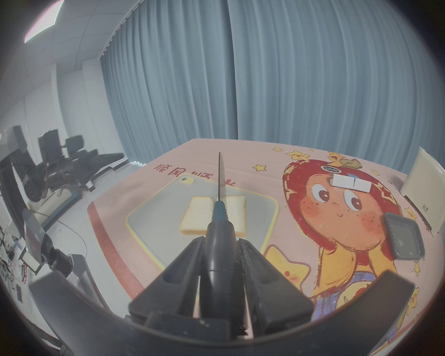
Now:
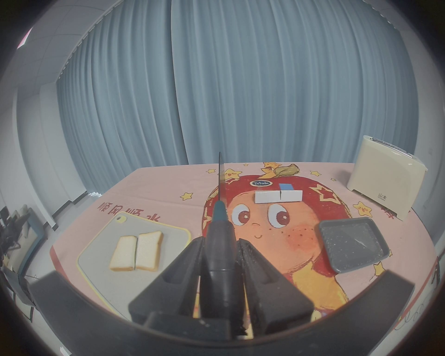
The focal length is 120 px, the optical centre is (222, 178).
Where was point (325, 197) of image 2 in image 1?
[385, 194]
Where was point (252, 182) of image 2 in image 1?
[322, 167]
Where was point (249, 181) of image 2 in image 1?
[320, 165]
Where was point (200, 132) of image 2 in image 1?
[255, 113]
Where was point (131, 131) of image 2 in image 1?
[182, 106]
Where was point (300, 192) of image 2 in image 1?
[370, 184]
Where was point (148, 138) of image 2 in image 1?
[199, 113]
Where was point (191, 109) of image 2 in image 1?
[248, 88]
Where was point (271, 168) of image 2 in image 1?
[337, 158]
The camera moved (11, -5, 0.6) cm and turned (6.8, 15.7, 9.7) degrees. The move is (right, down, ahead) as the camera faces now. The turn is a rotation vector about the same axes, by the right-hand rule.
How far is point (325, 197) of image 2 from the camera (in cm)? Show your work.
Same point in image 1: (385, 194)
Lens distortion: too large to triangulate
Estimated depth: about 25.5 cm
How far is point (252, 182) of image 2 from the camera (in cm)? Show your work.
Same point in image 1: (322, 167)
Lens distortion: too large to triangulate
Estimated depth: about 35.9 cm
